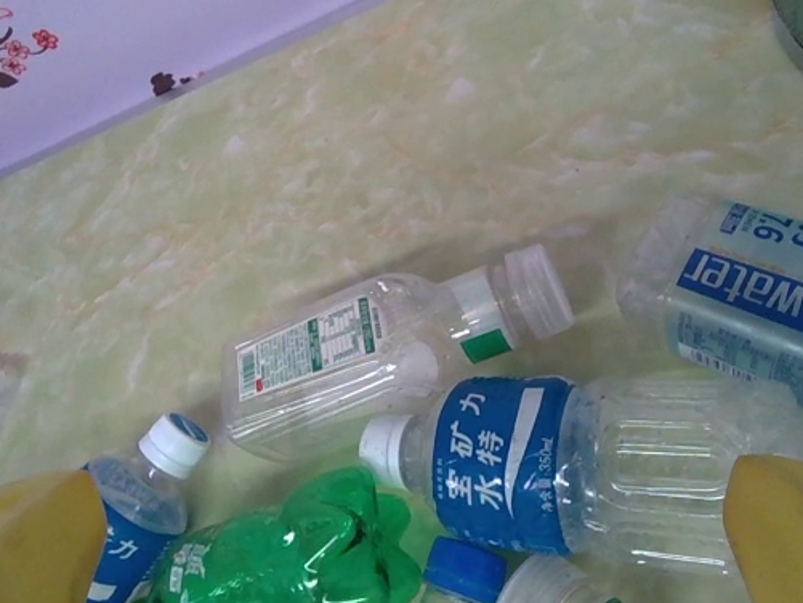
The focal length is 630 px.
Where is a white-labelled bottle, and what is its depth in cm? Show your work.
Position in the image: (387, 342)
Endpoints: (224, 428), (552, 264)
Apparent size = √((552 − 224)² + (428 − 264)²) = 367 px
Physical size ≈ 16.3 cm
Depth = focal length × physical size ÷ apparent size = 630 × 16.3 ÷ 367 = 28.0 cm
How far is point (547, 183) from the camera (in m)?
0.33
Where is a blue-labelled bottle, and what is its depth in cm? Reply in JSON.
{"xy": [137, 481], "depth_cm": 30.3}
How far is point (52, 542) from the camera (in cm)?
8.2
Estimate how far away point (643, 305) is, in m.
0.23
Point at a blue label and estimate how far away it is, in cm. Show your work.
Position in the image: (497, 435)
Endpoints: (500, 546), (503, 379)
Apparent size = √((503 − 500)² + (546 − 379)²) = 167 px
Physical size ≈ 5.9 cm
Depth = focal length × physical size ÷ apparent size = 630 × 5.9 ÷ 167 = 22.3 cm
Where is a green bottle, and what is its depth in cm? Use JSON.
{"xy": [316, 563], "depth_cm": 23.3}
